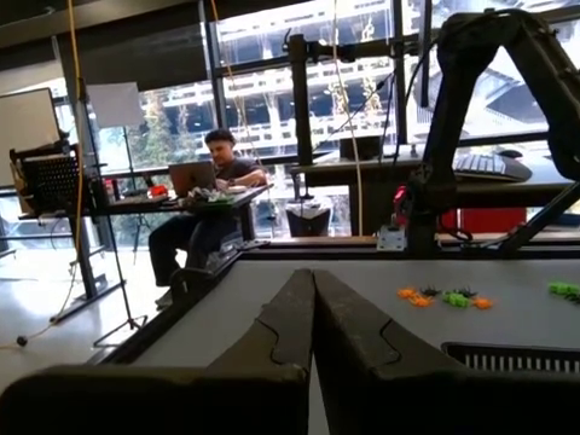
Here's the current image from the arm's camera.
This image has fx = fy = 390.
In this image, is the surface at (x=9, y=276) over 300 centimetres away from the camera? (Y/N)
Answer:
Y
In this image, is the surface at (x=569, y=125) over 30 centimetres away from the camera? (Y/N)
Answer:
Y
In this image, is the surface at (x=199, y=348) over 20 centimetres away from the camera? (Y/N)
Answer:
Y
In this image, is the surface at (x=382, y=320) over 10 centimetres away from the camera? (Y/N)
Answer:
N
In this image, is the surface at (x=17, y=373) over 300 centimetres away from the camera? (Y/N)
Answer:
N
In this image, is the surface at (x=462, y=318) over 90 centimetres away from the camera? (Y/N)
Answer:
N
